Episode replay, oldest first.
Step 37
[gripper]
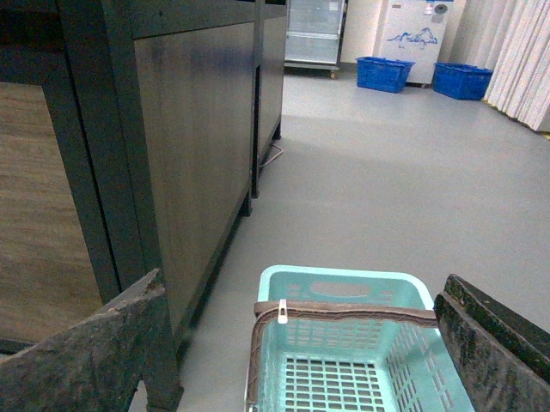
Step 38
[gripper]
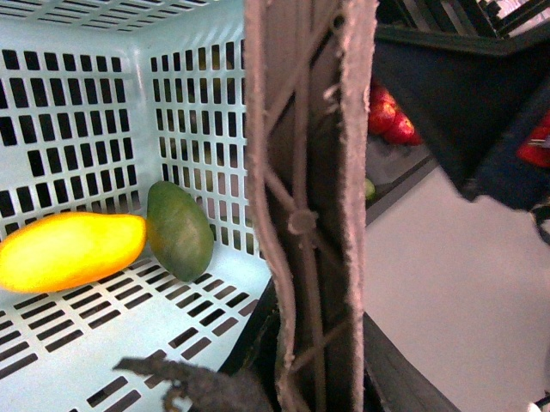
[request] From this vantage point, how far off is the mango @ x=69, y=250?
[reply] approx. 0.264 metres
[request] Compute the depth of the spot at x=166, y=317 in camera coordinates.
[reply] approx. 0.268 metres
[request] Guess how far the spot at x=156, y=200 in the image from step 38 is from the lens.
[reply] approx. 0.321 metres
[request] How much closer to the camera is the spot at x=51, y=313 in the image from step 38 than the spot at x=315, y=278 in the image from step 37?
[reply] 0.377 metres
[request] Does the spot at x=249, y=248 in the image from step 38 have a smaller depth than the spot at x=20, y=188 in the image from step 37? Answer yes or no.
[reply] yes
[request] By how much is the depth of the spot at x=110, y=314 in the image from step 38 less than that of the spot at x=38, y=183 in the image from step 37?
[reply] 0.117 metres
